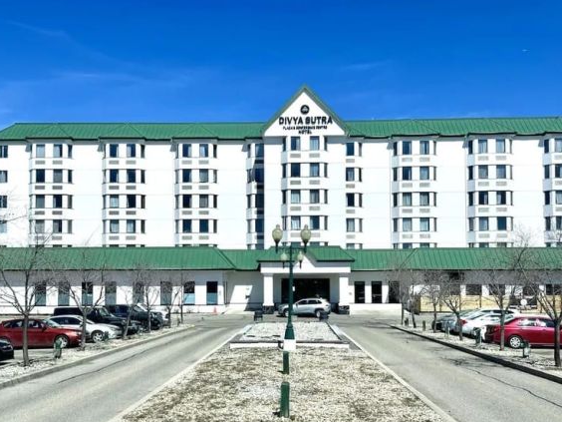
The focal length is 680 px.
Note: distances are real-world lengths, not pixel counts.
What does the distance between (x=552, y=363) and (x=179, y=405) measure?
1321cm

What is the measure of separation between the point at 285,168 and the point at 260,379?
52.1 m

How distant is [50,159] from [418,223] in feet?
132

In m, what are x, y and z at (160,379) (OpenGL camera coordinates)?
(-3.43, -4.82, -19.49)

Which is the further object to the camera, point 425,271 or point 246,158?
point 246,158

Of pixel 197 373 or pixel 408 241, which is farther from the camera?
pixel 408 241

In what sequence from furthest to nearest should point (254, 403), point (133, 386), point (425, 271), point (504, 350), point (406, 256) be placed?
1. point (406, 256)
2. point (425, 271)
3. point (504, 350)
4. point (133, 386)
5. point (254, 403)

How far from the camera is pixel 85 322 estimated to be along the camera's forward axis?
2914 centimetres

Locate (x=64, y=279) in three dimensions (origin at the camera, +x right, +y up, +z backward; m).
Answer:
(-13.91, -4.42, -44.00)

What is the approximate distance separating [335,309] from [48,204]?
33.4 meters

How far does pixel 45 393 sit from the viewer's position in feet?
56.8

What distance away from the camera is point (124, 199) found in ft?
243

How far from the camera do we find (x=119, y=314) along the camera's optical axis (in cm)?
4452

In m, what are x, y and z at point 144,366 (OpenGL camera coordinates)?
(-4.60, -5.27, -23.08)

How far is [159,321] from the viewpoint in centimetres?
4457

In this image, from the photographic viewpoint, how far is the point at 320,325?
41808 mm

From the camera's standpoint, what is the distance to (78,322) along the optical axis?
33305 millimetres

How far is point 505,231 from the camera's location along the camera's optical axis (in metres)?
71.3

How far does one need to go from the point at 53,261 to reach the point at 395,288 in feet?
91.9

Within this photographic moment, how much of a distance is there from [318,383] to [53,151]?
62.9 metres

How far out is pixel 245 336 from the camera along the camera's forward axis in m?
32.0

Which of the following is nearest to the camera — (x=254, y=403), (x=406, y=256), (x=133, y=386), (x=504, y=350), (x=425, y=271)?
(x=254, y=403)
